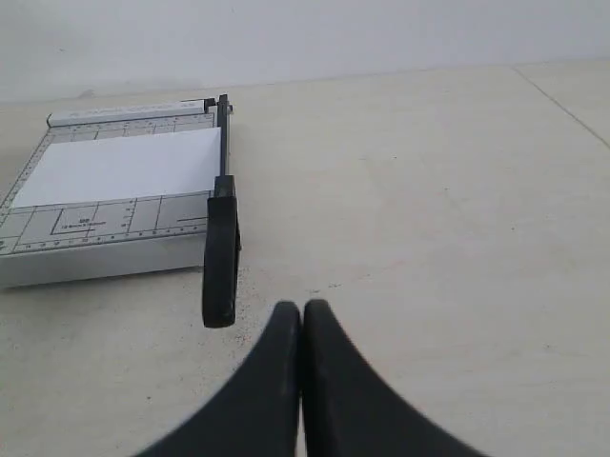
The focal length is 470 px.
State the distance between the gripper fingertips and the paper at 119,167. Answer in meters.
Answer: 0.351
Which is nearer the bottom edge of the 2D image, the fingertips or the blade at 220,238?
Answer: the fingertips
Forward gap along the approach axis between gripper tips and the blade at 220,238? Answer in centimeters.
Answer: 16.7
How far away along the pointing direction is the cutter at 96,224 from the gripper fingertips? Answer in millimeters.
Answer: 231
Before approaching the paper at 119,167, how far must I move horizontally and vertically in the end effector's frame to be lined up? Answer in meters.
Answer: left: 0.161, then down: 0.040
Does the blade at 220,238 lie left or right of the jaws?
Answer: left
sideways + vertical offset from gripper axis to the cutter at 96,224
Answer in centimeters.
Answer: left: 15.3, then down: 6.3
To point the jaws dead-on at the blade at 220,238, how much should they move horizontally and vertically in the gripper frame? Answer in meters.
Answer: left: 0.049, then down: 0.047
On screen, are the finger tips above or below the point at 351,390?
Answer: above
